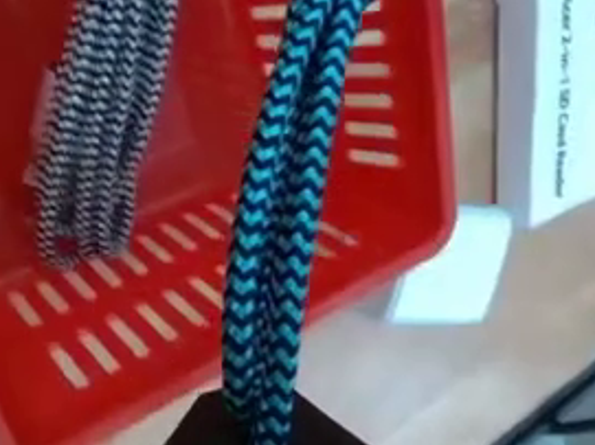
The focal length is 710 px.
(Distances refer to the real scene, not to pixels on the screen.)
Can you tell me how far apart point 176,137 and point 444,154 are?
0.210ft

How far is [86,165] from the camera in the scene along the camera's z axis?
0.140 metres

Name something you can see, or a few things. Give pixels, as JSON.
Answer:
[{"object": "teal braided cable", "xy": [286, 237]}]

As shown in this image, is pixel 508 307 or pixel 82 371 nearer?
pixel 82 371

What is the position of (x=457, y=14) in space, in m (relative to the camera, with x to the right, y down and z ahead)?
(0.047, -0.063, 0.233)

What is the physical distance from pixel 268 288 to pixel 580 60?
0.196 m

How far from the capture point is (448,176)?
162mm

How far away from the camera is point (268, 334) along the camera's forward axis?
91 millimetres

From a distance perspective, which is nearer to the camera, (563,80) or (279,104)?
(279,104)

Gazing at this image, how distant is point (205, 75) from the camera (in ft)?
0.589

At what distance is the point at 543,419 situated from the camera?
0.335 metres

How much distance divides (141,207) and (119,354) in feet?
0.160

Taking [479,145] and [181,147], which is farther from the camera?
[479,145]

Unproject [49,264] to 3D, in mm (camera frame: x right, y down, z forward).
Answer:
(-55, 9, 153)

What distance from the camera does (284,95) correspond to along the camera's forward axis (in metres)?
0.088

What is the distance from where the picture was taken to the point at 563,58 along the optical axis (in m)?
0.247

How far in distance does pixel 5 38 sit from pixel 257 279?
0.094 metres

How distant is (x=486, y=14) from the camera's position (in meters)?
0.241
